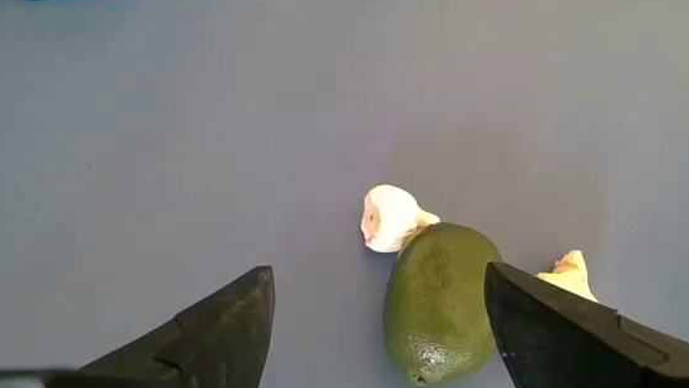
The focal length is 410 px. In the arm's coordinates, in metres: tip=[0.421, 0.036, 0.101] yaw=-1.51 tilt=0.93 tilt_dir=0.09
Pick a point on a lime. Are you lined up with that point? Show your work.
Lime: pixel (439, 300)
Where the gripper would land if lowered vertically: (369, 366)
Gap right in the image ≈ 0.027 m
Gap up in the image ≈ 0.014 m
Image right, in the arm's axes = (cos(yaw), sin(yaw)) = (cos(-1.51), sin(-1.51)) = (0.061, -0.998)
Image up, in the arm's axes = (-sin(yaw), cos(yaw)) = (0.998, 0.061)
Move = gap right · image right + gap up · image up = 0.027 · (0.061, -0.998) + 0.014 · (0.998, 0.061) = (0.016, -0.026) m
Goal = tip + move = (0.421, 0.036) + (0.016, -0.026) = (0.437, 0.010) m
Length of the move = √(0.016² + (-0.026)²) = 0.031 m
Lined up (within 0.02 m)? 0.031 ≥ 0.02, so no
